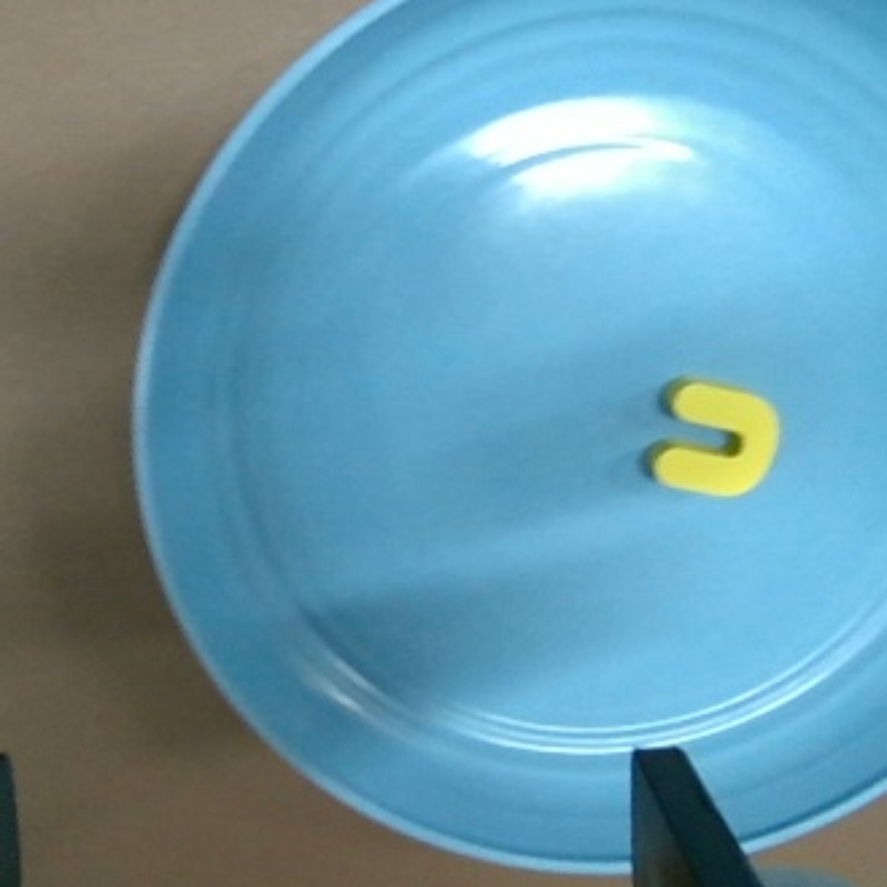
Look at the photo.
I'd like the distance from the camera to the small yellow letter. [meters] Digits only.
Answer:
0.223
How far do you have to raise or lower the gripper, in its own frame, to point straight at the small yellow letter, in meters?
Answer:
0.041 up
For alignment with the small yellow letter, is a left correction of the hand required? Answer yes or no.
Answer:
No
